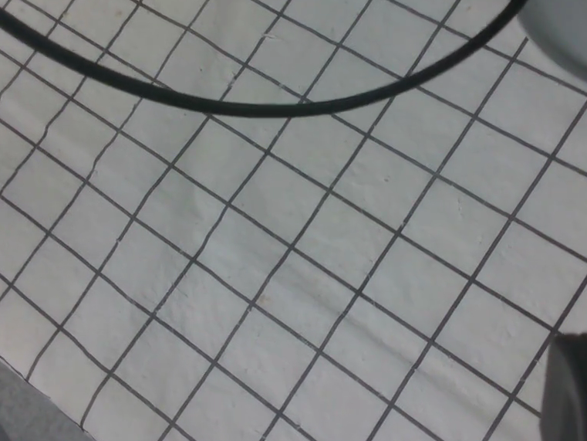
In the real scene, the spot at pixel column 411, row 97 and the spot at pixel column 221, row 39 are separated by 13.4 centimetres, point to point.
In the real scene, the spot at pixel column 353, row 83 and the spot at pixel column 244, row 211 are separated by 10.1 centimetres, point to point.
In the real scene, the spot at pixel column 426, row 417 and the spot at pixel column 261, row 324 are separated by 10.5 centimetres, point to point.
